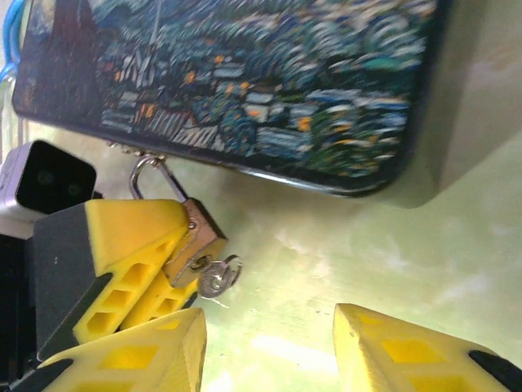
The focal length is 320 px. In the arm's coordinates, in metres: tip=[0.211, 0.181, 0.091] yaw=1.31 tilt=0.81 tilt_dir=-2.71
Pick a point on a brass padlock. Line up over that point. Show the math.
Brass padlock: at (200, 236)
Where the gripper would land: (358, 288)
Gap right in the picture ≈ -0.040 m
Gap up in the picture ≈ 0.027 m
Picture right, in the arm's axes = (cos(yaw), sin(yaw)) = (cos(1.31), sin(1.31)) = (0.258, 0.966)
Picture up, in the arm's axes = (-sin(yaw), cos(yaw)) = (-0.966, 0.258)
Move = gap right × picture right + gap up × picture up = -0.040 × (0.258, 0.966) + 0.027 × (-0.966, 0.258) = (-0.036, -0.032) m
Target = tip + move = (0.211, 0.181) + (-0.036, -0.032) = (0.175, 0.149) m
Length of the move = √((-0.036)² + (-0.032)²) = 0.048 m
Already lined up (within 0.02 m)? 0.048 ≥ 0.02, so no
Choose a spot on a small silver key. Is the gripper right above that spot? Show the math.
Small silver key: at (214, 277)
Where the gripper would land: (358, 288)
Gap right in the picture ≈ -0.038 m
Gap up in the picture ≈ 0.011 m
Picture right, in the arm's axes = (cos(yaw), sin(yaw)) = (cos(1.31), sin(1.31)) = (0.258, 0.966)
Picture up, in the arm's axes = (-sin(yaw), cos(yaw)) = (-0.966, 0.258)
Move = gap right × picture right + gap up × picture up = -0.038 × (0.258, 0.966) + 0.011 × (-0.966, 0.258) = (-0.020, -0.034) m
Target = tip + move = (0.211, 0.181) + (-0.020, -0.034) = (0.191, 0.147) m
Length of the move = √((-0.020)² + (-0.034)²) = 0.039 m
Lined up (within 0.02 m)? 0.039 ≥ 0.02, so no
